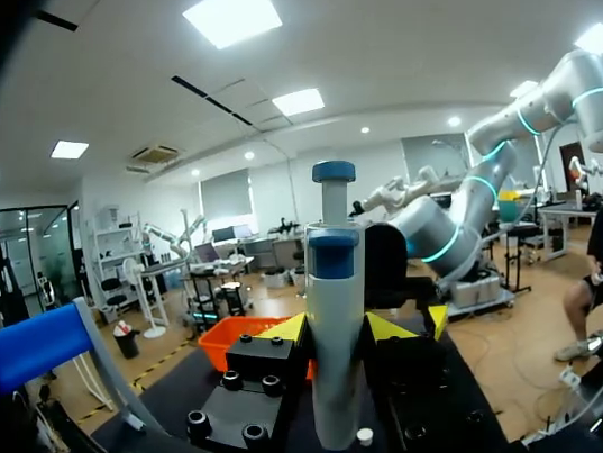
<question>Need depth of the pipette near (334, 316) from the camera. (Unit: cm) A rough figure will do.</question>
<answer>roughly 9 cm</answer>
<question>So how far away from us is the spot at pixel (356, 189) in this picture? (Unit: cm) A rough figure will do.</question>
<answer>roughly 508 cm</answer>
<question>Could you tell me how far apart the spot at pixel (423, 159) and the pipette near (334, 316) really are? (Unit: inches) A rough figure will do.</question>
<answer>roughly 220 in</answer>
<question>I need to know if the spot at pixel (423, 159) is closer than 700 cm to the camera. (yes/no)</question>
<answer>yes</answer>
